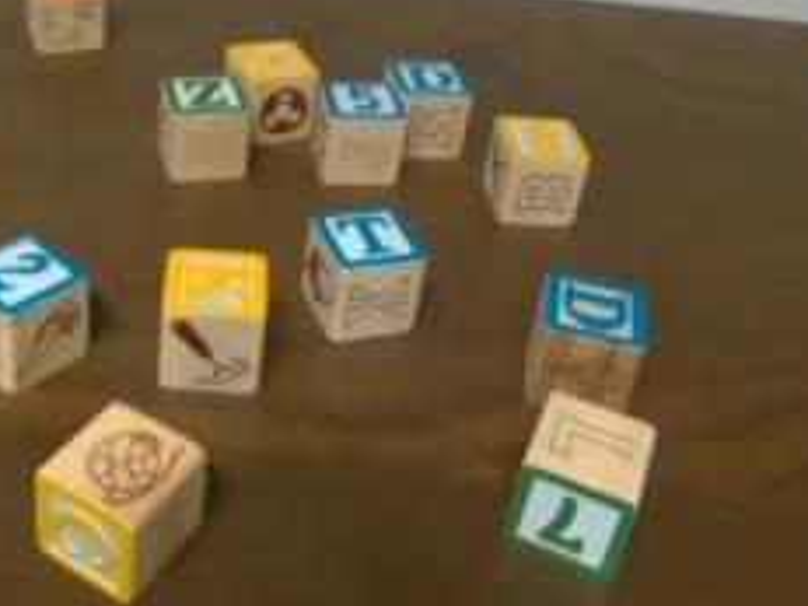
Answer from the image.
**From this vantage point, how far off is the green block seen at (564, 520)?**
About 29.4 centimetres.

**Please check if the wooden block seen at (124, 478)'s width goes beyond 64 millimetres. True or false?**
False.

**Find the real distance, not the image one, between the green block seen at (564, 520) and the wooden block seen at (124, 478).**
About 11.5 centimetres.

